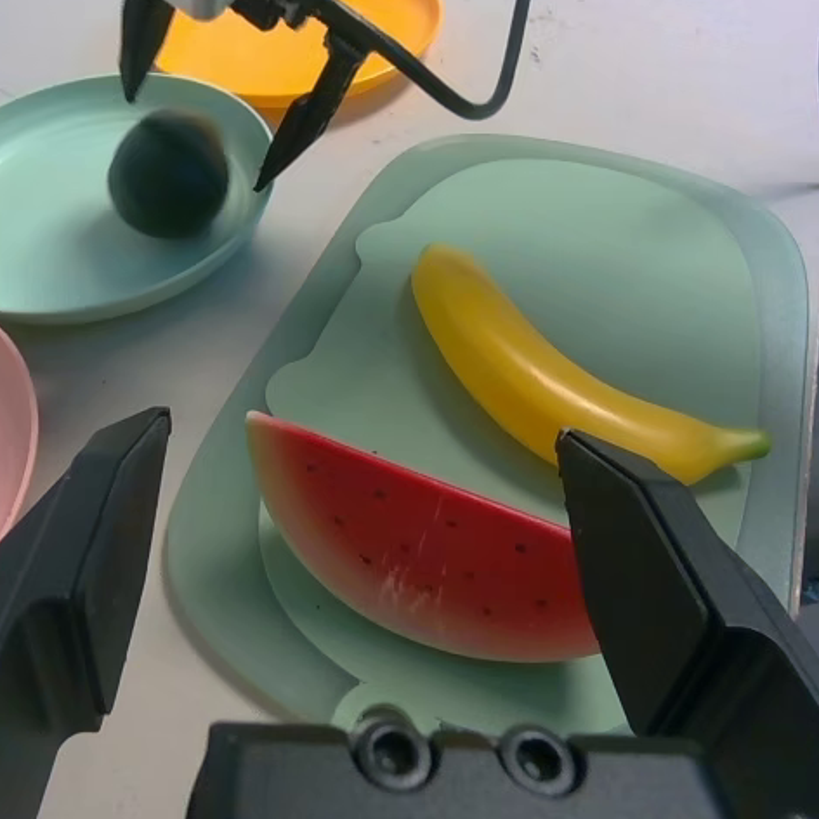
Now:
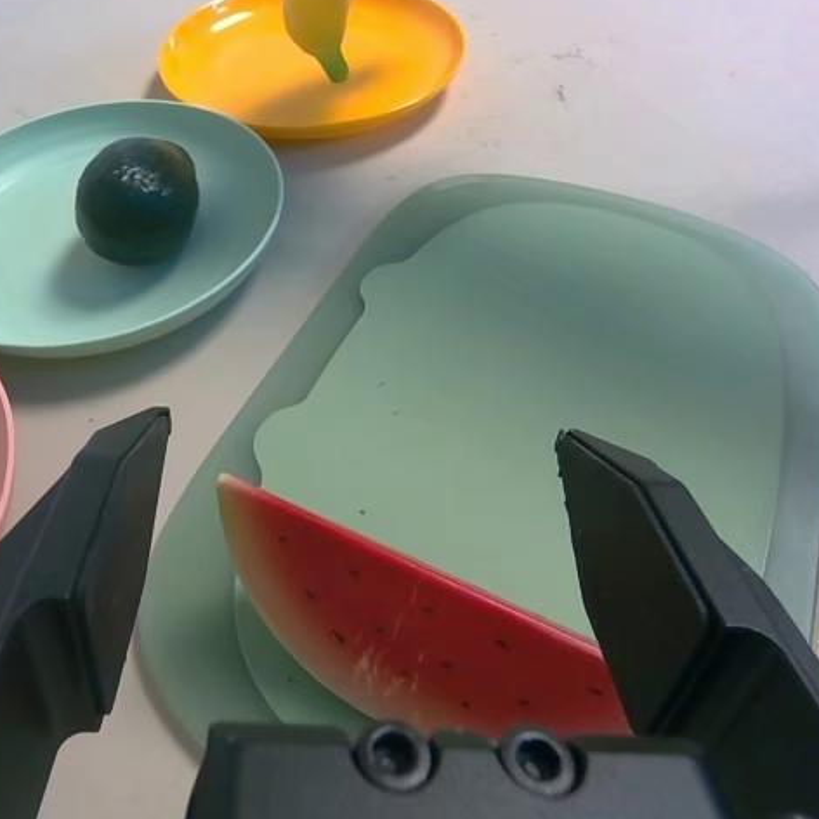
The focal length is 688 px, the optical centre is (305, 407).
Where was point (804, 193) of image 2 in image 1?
[771, 142]
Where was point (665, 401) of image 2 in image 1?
[650, 340]
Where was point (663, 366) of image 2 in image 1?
[647, 308]
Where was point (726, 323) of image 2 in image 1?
[703, 266]
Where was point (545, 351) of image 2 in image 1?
[536, 298]
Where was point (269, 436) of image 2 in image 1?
[280, 388]
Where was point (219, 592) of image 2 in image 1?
[244, 532]
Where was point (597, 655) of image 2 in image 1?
hidden
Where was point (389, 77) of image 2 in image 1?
hidden
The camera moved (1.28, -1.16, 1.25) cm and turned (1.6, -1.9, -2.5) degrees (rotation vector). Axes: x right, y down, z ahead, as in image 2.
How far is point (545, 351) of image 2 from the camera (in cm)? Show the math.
Match in image 1: (536, 298)
Lens distortion: small
Corrected for the turn = (536, 298) rotated by (-1.6, 1.9, 2.5) degrees = (565, 327)
Parallax in y = 327 - 351 = -24 px
Pixels from centre = 327 - 407 = -80 px
Depth = (focal length · move down - pixels from centre · move ahead) / parallax = (688 · (-1.16) - (-80) · 1.25) / (-24) = (-798.08 - (-100)) / (-24) = -698.08 / (-24) = 29.1 cm
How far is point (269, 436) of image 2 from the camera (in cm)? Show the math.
Match in image 1: (280, 388)
Lens distortion: small
Corrected for the turn = (280, 388) rotated by (-1.6, 1.9, 2.5) degrees = (303, 407)
Parallax in x = 303 - 269 = 34 px
Pixels from centre = 303 - 305 = -2 px
Depth = (focal length · move right - pixels from centre · move ahead) / parallax = (688 · 1.28 - (-2) · 1.25) / 34 = (880.64 - (-2.5)) / 34 = 883.14 / 34 = 26.0 cm
